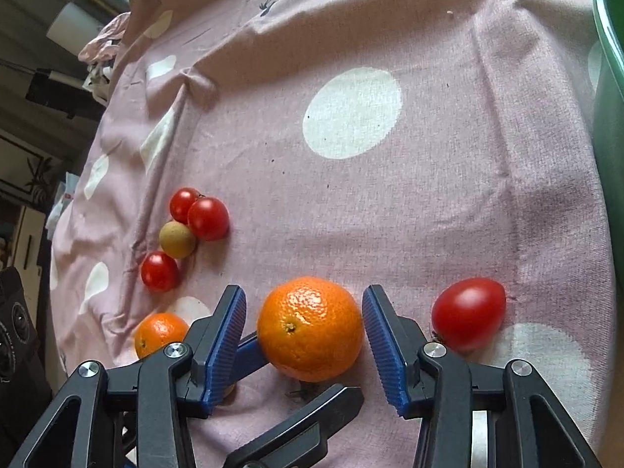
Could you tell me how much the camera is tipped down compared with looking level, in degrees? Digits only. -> 55
